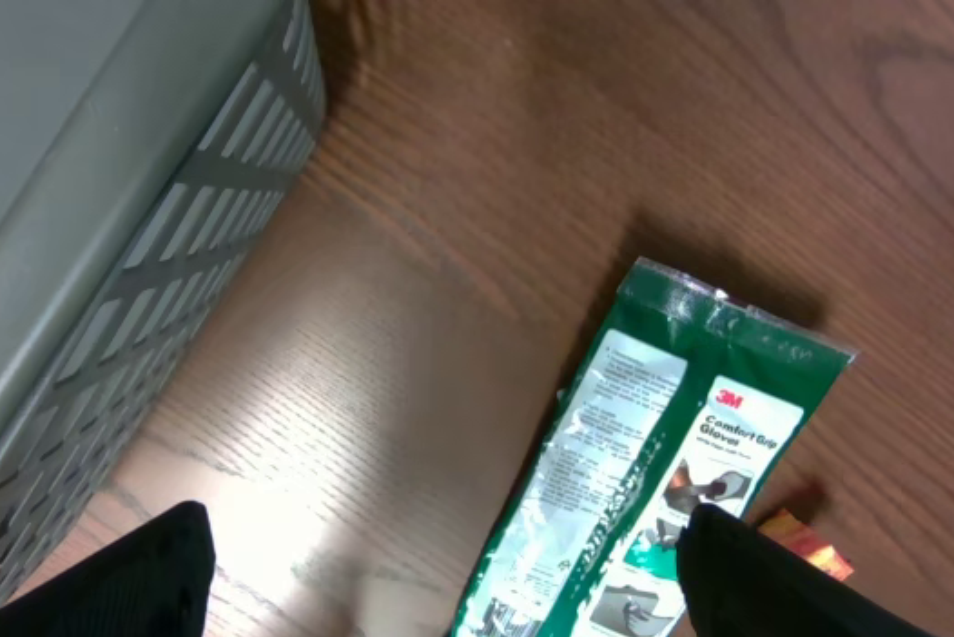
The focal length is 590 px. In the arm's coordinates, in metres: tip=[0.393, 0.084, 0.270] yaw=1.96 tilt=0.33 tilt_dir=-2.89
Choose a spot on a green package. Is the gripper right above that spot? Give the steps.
Green package: at (704, 378)
Going straight down, the gripper lands at: (419, 322)
Error right in the picture ≈ 0.166 m
Error up in the picture ≈ -0.026 m
Picture right, in the arm's axes = (cos(yaw), sin(yaw)) = (cos(1.96), sin(1.96)) = (-0.379, 0.925)
Picture up, in the arm's axes = (-sin(yaw), cos(yaw)) = (-0.925, -0.379)
Move = error right × picture right + error up × picture up = 0.166 × (-0.379, 0.925) + (-0.026) × (-0.925, -0.379) = (-0.039, 0.163) m
Goal = tip + move = (0.393, 0.084) + (-0.039, 0.163) = (0.354, 0.247) m
Distance to move = √((-0.039)² + 0.163²) = 0.168 m
Lined up (within 0.02 m)? 0.168 ≥ 0.02, so no
